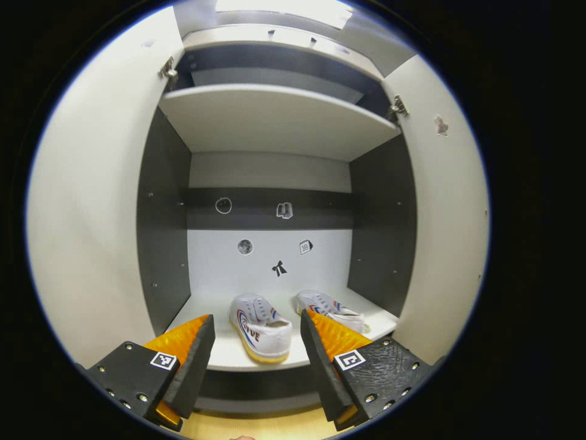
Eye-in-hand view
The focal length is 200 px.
Is the spot at pixel (304, 196) in front of the spot at pixel (332, 139), as seen from the camera?
1: Yes
2: No
Answer:
2: No
From where this photo was taken, how far away is the spot at pixel (298, 148)?
1: 98.4 cm
2: 48.4 cm
Answer:
2: 48.4 cm
How far does the spot at pixel (170, 314) sit from the spot at pixel (304, 196)?
1: 86.4 cm
2: 46.4 cm
Answer:
2: 46.4 cm
Does the spot at pixel (130, 115) or the spot at pixel (184, 138) sit farther from the camera?
1: the spot at pixel (184, 138)
2: the spot at pixel (130, 115)
Answer:
1: the spot at pixel (184, 138)
Quick one: depth of the spot at pixel (170, 314)?
1: 16.1 cm
2: 28.0 cm
3: 48.7 cm
Answer:
2: 28.0 cm
The spot at pixel (155, 141) from the spot at pixel (298, 148), distance?
1: 53.0 cm
2: 80.2 cm
3: 23.2 cm
4: 35.0 cm
Answer:
4: 35.0 cm
Depth reading at the spot at pixel (155, 141)?
1: 13.0 cm
2: 7.3 cm
3: 23.0 cm
Answer:
3: 23.0 cm
